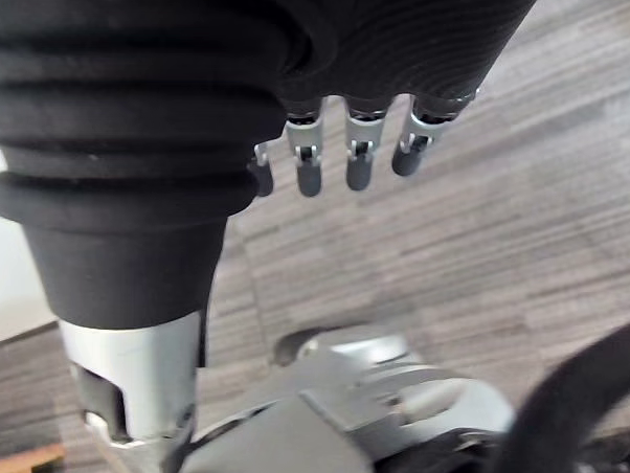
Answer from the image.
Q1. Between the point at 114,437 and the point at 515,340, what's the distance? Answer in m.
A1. 0.579 metres

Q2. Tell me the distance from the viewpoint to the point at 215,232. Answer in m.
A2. 0.061 metres

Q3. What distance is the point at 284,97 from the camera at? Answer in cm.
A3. 9.3 centimetres

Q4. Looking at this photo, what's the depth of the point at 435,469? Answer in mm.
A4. 138 millimetres

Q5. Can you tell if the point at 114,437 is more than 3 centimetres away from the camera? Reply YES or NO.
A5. YES

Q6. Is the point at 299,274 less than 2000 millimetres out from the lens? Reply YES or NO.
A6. YES

